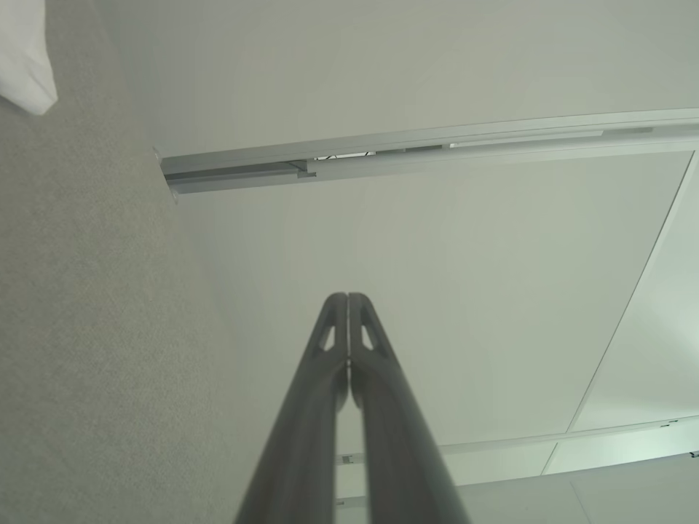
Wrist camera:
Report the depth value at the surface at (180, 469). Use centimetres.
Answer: 29.2cm.
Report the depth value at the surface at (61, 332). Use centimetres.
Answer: 19.1cm.
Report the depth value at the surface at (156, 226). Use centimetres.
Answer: 32.3cm.
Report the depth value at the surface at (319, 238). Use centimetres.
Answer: 73.4cm.
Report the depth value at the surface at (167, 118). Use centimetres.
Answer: 58.3cm.
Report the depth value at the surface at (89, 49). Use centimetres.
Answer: 25.8cm.
